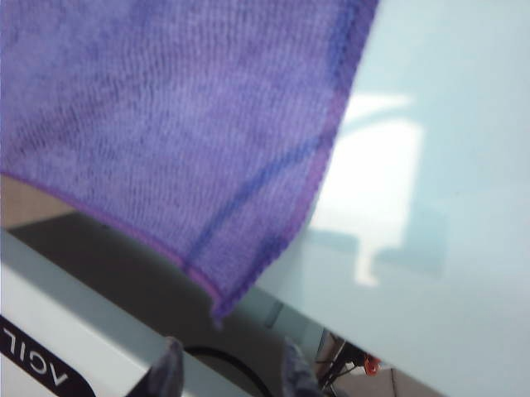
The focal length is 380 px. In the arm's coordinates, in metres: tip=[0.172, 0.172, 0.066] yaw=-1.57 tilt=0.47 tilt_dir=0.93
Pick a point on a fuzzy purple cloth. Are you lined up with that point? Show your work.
Fuzzy purple cloth: at (180, 120)
Spot straight below the gripper: (288, 276)
Error right in the picture ≈ -0.037 m
Error up in the picture ≈ 0.052 m
Picture right, in the arm's axes = (cos(yaw), sin(yaw)) = (cos(-1.57), sin(-1.57)) = (0.001, -1.000)
Picture up, in the arm's axes = (-sin(yaw), cos(yaw)) = (1.000, 0.001)
Move = error right × picture right + error up × picture up = -0.037 × (0.001, -1.000) + 0.052 × (1.000, 0.001) = (0.052, 0.037) m
New position = tip + move = (0.172, 0.172) + (0.052, 0.037) = (0.224, 0.209) m
Length of the move = √(0.052² + 0.037²) = 0.064 m
Lined up (within 0.02 m)? 0.064 ≥ 0.02, so no
